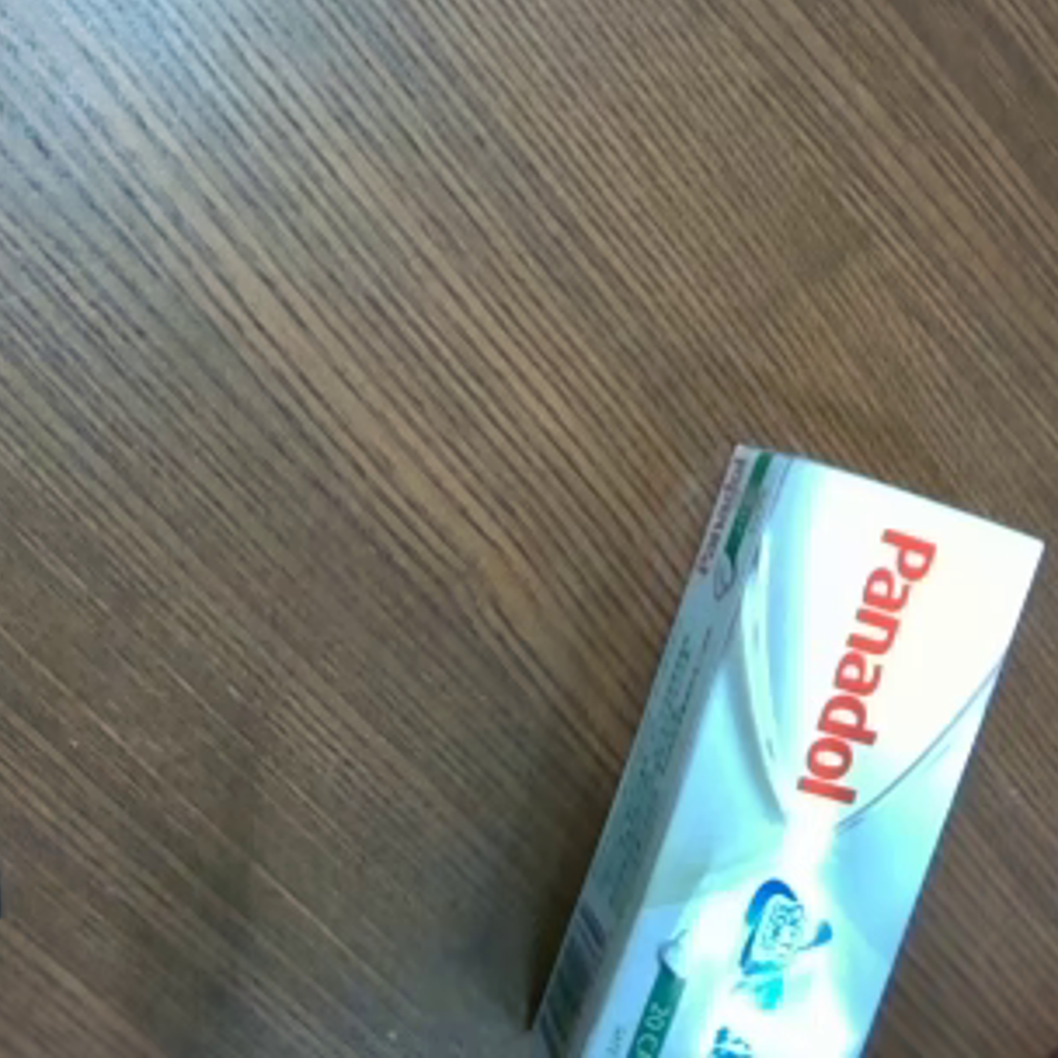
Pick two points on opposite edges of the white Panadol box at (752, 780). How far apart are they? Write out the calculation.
Physical size ≈ 5.4 cm
Edge pixels: (637, 740), (933, 843)
Apparent size = √((933 - 637)² + (843 - 740)²) = 313 px
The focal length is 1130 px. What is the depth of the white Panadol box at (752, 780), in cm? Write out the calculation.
Depth = focal length × physical size / apparent size = 1130 × 5.4 / 313 = 19.5 cm
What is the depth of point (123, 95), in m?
0.18
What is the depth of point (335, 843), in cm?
20.2
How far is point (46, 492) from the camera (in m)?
0.19
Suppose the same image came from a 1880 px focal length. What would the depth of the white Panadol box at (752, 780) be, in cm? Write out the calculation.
Depth = focal length × physical size / apparent size = 1880 × 5.4 / 313 = 32.4 cm
